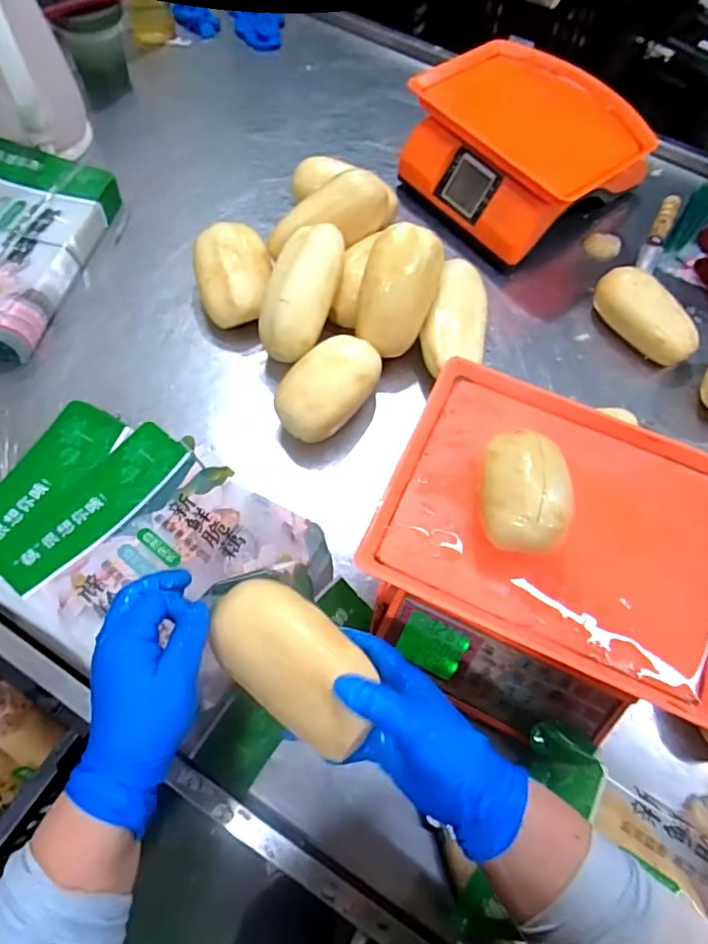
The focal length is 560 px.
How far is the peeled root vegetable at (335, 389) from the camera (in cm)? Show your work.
Edge pixels: (285, 430), (370, 344)
True size ≈ 13.7 cm
Size in the image = √((370 - 285)² + (430 - 344)²) = 121 px
Distance from the camera = focal length · true size / size in the image = 560 · 13.7 / 121 = 63.4 cm
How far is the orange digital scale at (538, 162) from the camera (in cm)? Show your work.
Edge pixels: (453, 57), (622, 192)
True size ≈ 30.5 cm
Size in the image = √((622 - 453)² + (192 - 57)²) = 216 px
Distance from the camera = focal length · true size / size in the image = 560 · 30.5 / 216 = 79.1 cm
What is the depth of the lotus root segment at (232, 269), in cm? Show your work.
Edge pixels: (229, 222), (229, 329)
True size ≈ 13.3 cm
Size in the image = 329 - 222 = 107 px
Distance from the camera = focal length · true size / size in the image = 560 · 13.3 / 107 = 69.6 cm
